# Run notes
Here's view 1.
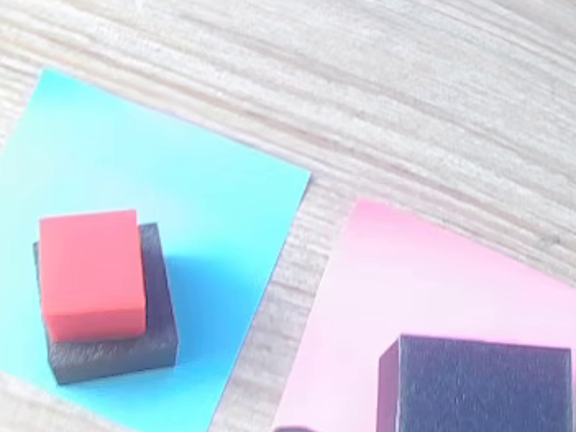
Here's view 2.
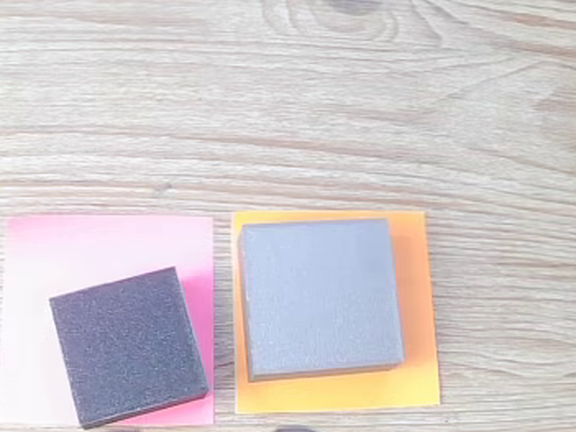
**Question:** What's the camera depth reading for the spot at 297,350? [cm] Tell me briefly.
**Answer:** Looks like 36.5 centimetres.

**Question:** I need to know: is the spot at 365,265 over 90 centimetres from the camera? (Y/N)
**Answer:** N.

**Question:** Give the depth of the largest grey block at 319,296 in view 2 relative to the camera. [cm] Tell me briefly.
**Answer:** Approximately 37.8 centimetres.

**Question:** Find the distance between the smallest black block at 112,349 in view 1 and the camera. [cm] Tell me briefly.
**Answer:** I'd estimate 23.7 centimetres.

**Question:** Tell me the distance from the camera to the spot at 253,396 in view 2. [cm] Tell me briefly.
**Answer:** Around 37.6 centimetres.

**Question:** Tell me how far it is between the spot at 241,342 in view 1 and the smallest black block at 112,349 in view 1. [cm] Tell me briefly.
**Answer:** Straight line: 6.5 centimetres.

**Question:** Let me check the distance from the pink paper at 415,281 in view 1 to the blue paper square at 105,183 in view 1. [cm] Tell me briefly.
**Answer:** roughly 16.6 centimetres

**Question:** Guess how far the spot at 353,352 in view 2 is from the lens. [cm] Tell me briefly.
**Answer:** Estimated at 37.1 centimetres.

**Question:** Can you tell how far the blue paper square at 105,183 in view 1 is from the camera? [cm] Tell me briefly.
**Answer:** It's roughly 28.4 centimetres from the lens.

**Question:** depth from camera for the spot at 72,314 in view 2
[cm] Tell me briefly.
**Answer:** It's 34.5 centimetres away.

